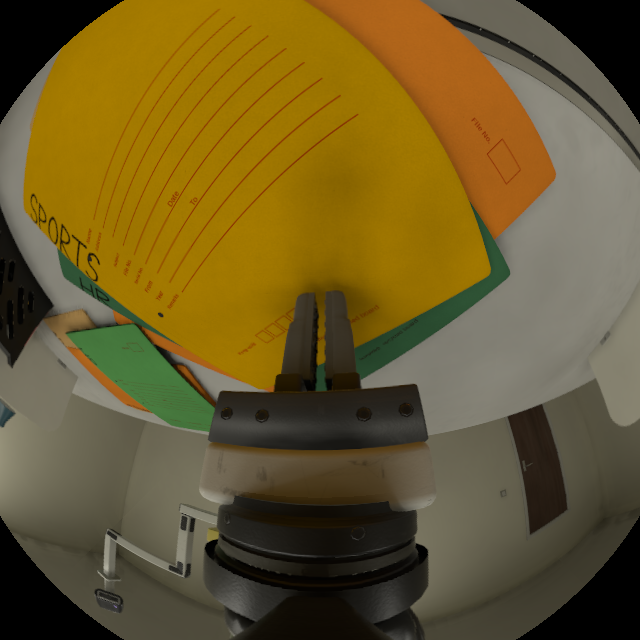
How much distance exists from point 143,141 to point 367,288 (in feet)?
0.529

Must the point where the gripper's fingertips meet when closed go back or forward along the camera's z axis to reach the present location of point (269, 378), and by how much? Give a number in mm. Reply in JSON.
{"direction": "forward", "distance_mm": 89}

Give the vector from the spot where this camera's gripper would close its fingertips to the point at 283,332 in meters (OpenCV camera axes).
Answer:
(-0.029, 0.019, 0.039)

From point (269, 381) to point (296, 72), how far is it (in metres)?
0.243

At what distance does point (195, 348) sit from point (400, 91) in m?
0.237

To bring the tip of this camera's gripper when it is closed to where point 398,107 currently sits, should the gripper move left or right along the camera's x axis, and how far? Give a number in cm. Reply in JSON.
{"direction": "right", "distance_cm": 3.3}

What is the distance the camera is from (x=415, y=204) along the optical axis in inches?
3.86

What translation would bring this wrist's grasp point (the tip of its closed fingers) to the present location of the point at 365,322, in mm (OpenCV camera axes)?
(32, 12, 30)

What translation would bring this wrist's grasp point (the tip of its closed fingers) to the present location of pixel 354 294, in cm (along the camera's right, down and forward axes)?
(2.1, -0.6, 1.2)

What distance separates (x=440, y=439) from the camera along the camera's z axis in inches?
85.46

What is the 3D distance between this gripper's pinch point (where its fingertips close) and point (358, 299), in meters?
0.028

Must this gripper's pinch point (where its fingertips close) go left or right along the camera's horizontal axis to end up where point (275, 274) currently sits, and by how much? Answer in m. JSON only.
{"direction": "left", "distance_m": 0.028}

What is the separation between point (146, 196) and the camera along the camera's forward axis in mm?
90

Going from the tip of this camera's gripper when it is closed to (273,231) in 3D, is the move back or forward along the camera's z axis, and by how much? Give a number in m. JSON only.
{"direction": "back", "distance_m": 0.018}

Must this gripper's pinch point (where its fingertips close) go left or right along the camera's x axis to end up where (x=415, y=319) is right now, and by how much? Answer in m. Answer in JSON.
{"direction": "right", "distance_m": 0.072}

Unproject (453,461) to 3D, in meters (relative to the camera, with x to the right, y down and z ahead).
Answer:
(1.545, 1.638, 1.939)

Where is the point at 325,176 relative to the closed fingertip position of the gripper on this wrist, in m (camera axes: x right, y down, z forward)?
(0.001, -0.057, -0.039)

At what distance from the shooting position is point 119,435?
2045mm

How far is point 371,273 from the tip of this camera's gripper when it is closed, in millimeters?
34

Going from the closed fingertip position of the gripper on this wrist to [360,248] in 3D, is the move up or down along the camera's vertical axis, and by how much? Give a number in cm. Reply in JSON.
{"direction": "up", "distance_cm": 2.9}
